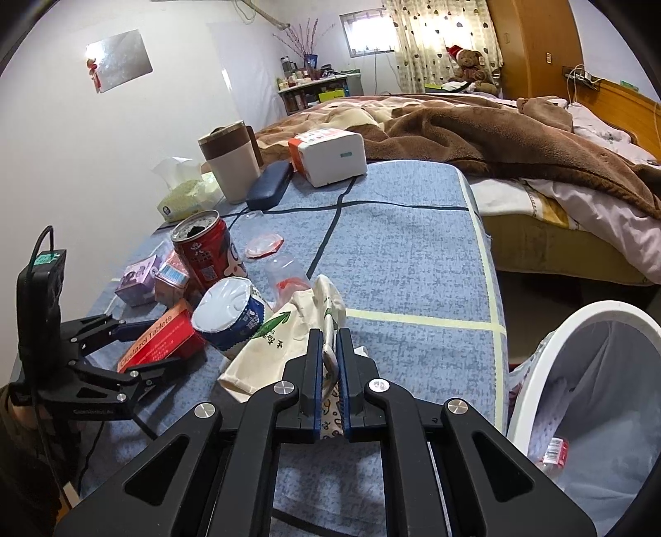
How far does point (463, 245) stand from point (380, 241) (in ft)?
0.267

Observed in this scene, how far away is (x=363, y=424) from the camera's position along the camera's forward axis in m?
0.066

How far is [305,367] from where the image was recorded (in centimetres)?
9.2

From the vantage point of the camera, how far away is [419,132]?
560 mm

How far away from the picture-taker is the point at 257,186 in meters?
0.381

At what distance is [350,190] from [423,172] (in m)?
0.112

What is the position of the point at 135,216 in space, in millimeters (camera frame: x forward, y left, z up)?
(1082, 1026, 317)

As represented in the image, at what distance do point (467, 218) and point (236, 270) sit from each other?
0.236m

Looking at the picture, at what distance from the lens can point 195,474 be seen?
4.1 centimetres

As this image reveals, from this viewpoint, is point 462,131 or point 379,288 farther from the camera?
point 462,131

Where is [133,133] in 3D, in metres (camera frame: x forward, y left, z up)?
(0.932, 1.039, 0.770)

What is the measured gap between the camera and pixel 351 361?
0.307 ft

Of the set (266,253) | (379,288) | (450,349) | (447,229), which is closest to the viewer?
(450,349)

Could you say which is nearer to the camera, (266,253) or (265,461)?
(265,461)

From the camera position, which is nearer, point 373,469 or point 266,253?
point 373,469

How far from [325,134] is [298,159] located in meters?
0.064

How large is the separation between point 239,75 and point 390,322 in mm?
2220

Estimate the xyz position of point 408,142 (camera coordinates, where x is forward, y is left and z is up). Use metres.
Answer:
(0.522, -0.200, 0.313)

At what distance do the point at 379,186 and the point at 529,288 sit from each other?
2.345 feet

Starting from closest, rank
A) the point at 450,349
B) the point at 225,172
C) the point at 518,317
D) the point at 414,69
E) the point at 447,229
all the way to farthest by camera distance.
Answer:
the point at 450,349
the point at 447,229
the point at 225,172
the point at 518,317
the point at 414,69

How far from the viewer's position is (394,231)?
0.248 metres

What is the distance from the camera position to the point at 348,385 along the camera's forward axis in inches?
3.17

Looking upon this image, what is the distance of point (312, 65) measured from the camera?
194.6 centimetres
